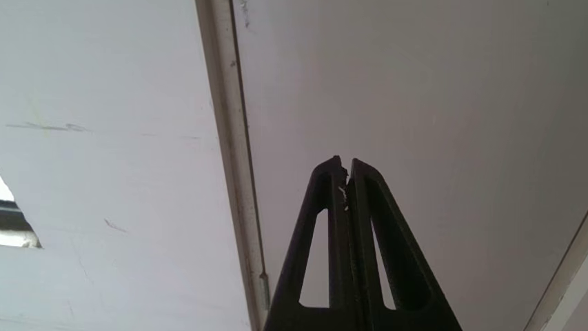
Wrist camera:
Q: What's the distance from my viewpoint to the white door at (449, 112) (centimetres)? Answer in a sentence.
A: The white door at (449, 112) appears at a camera distance of 57.9 centimetres.
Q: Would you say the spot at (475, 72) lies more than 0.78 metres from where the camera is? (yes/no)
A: No.
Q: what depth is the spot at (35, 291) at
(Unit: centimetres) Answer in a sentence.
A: The camera is separated from the spot at (35, 291) by 98.7 centimetres.
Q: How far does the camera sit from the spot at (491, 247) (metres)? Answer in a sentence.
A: The camera sees the spot at (491, 247) at a depth of 0.706 metres.
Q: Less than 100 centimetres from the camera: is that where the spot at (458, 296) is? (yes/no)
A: Yes.
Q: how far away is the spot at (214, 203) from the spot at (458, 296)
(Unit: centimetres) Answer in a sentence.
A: The distance separating the spot at (458, 296) and the spot at (214, 203) is roughly 46.2 centimetres.
